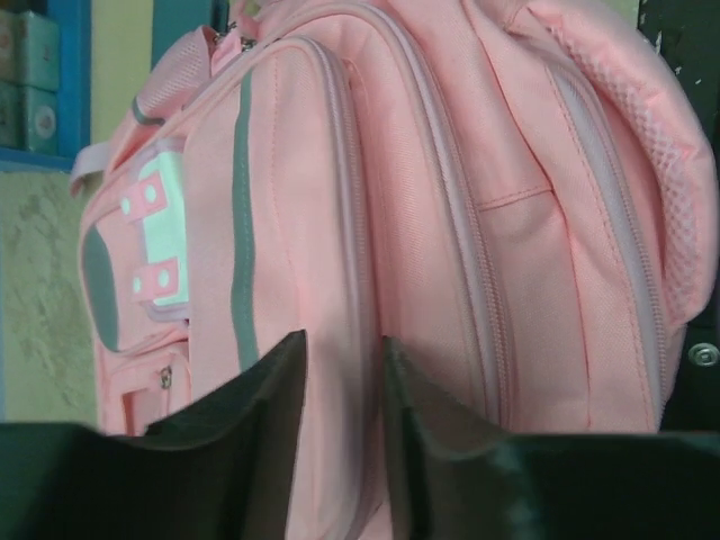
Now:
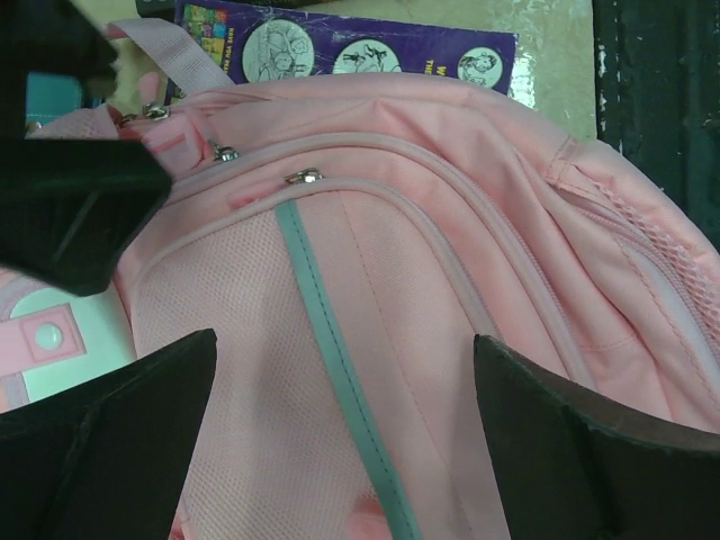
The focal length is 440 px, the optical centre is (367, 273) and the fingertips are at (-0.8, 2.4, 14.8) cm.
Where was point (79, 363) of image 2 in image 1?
[165, 213]
